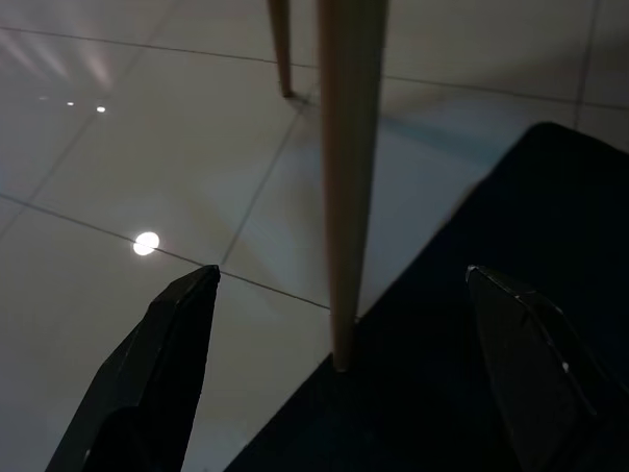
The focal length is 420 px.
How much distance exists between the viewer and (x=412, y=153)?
882 mm

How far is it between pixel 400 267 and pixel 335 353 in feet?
0.69

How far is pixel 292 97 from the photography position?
1.01 meters

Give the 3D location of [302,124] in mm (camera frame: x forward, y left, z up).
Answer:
(969, 26, 257)

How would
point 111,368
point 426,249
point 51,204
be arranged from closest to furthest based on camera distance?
point 111,368 → point 426,249 → point 51,204

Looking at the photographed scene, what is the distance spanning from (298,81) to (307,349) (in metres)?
0.65

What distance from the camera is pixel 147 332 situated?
0.08 m

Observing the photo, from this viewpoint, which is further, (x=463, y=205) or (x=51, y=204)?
(x=51, y=204)

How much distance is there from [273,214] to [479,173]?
42.7 centimetres

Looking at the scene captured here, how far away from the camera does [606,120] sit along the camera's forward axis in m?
0.85

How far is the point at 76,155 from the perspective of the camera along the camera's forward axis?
1.05 meters

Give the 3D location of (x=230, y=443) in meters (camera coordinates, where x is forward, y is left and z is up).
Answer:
(0.682, 0.136, -0.338)

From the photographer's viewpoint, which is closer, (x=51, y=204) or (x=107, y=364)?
(x=107, y=364)

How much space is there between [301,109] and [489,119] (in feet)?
1.38

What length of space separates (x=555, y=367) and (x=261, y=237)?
0.80m

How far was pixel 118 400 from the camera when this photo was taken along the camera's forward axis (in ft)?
0.22

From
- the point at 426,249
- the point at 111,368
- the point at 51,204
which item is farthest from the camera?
the point at 51,204

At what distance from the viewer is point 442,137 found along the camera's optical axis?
890mm

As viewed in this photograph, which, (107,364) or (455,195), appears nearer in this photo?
(107,364)

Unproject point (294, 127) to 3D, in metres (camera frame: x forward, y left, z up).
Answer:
(0.968, 0.046, 0.250)

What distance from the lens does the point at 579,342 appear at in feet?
0.25

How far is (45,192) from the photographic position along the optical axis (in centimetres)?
101.3

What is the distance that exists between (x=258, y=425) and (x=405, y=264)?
0.38 meters
